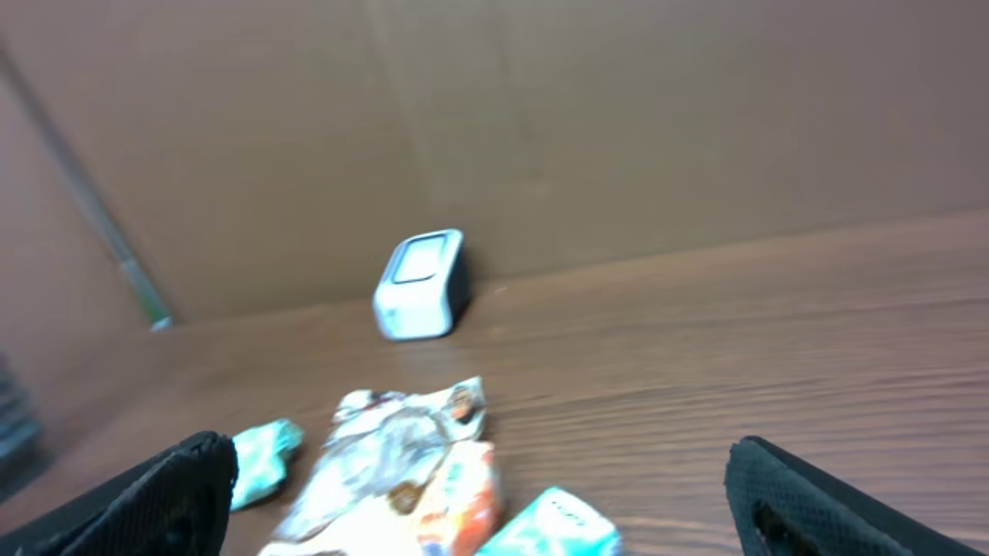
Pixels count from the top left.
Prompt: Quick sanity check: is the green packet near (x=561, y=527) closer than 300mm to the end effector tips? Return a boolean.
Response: true

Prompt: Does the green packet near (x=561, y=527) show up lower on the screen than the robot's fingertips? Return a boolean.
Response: true

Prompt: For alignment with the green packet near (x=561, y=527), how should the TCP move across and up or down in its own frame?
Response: 38mm right, 167mm down

